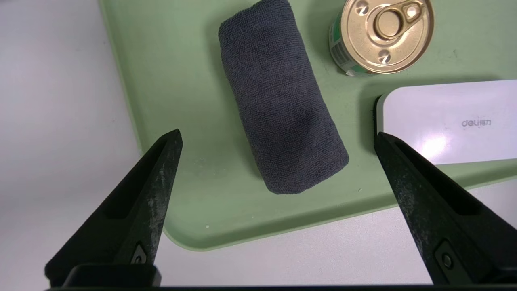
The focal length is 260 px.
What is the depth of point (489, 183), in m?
0.22
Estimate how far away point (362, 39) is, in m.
0.18
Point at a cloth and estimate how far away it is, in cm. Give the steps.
Location: (283, 105)
Endpoints: (239, 112), (316, 82)
Size in the image = √((316 - 239)² + (112 - 82)²) = 83 px
True size ≈ 5.7 cm
Depth = focal length · true size / size in the image = 260 · 5.7 / 83 = 17.9 cm
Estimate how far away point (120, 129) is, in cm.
21.2
